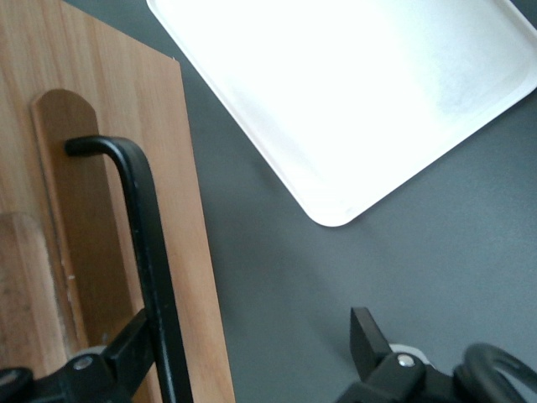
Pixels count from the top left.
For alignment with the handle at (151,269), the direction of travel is left.
